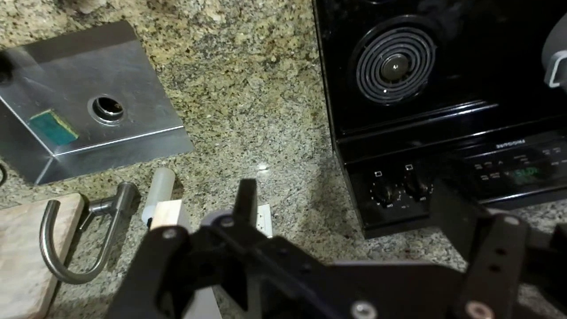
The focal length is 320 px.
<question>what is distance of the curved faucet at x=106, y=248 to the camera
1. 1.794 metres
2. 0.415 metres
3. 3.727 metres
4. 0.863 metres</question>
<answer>4. 0.863 metres</answer>
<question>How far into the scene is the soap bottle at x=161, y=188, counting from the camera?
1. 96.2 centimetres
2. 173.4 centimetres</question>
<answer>1. 96.2 centimetres</answer>
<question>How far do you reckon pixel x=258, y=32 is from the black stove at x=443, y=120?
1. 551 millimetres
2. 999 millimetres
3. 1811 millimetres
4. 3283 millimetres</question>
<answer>1. 551 millimetres</answer>
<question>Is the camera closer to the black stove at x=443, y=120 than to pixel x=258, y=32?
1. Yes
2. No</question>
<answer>2. No</answer>
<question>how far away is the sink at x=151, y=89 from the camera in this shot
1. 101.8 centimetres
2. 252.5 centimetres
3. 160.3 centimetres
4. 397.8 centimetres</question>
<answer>1. 101.8 centimetres</answer>
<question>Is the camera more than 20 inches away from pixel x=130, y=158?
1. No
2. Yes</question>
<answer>2. Yes</answer>
